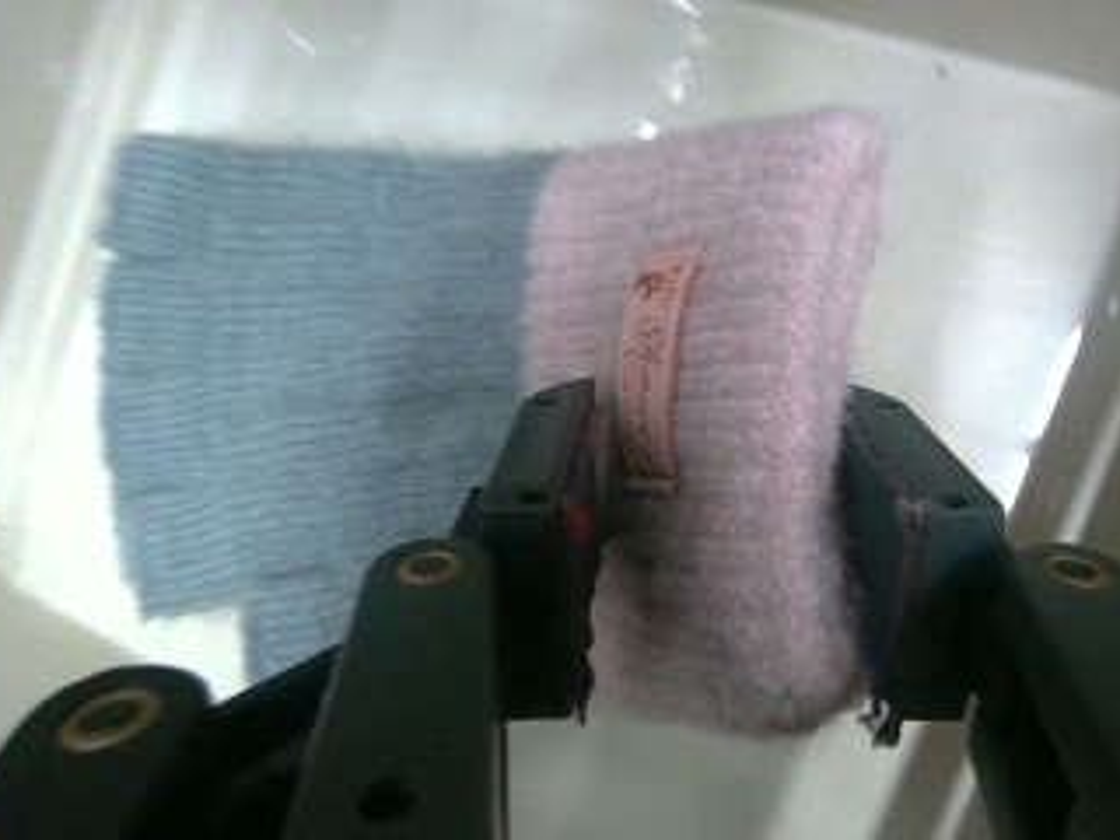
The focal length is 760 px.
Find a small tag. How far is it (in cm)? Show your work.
Position in the image: (656, 306)
Edges: (638, 487), (665, 254)
Apparent span = √((665 - 638)² + (487 - 254)²) = 235 px
Real span ≈ 3.0 cm
Depth = focal length · real span / apparent span = 760 · 3.0 / 235 = 9.7 cm
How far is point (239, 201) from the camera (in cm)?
14.3
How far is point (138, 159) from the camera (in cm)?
13.8
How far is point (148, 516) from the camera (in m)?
0.136
